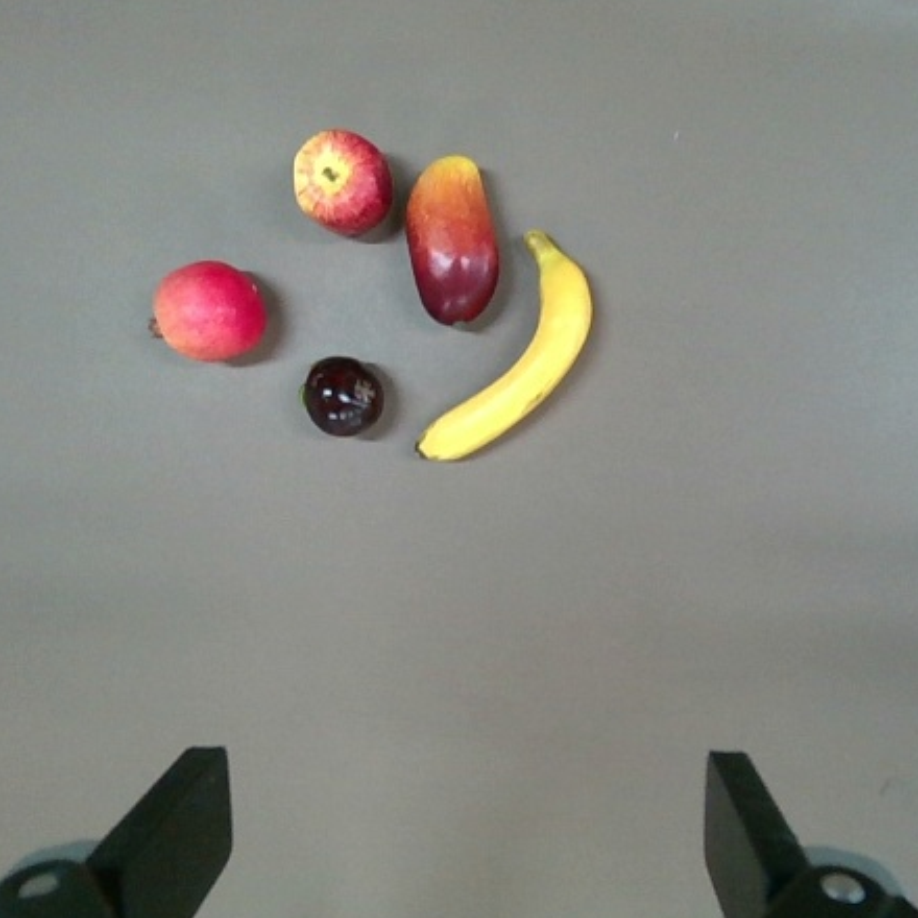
The end effector points straight at the banana after shifting 0 inches right and 3 inches up.
The remaining forward travel before the fingers are even with the banana is 17 inches.
